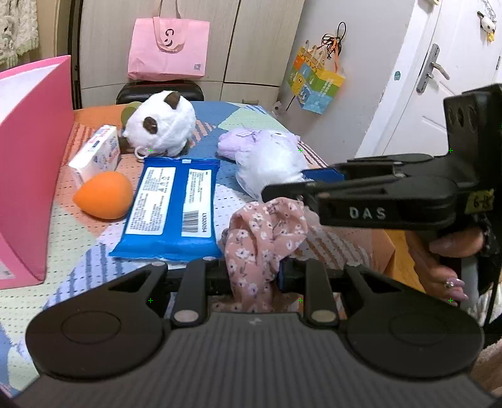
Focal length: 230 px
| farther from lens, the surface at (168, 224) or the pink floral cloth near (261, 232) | the surface at (168, 224) |
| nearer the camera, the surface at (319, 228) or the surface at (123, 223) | the surface at (123, 223) |
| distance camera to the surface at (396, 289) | 68 mm |
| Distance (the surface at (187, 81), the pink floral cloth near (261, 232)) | 956 mm |
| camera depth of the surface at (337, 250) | 209 mm |
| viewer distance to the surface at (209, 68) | 985 mm |
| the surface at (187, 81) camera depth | 884 mm |
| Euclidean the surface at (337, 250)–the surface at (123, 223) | 197 mm |
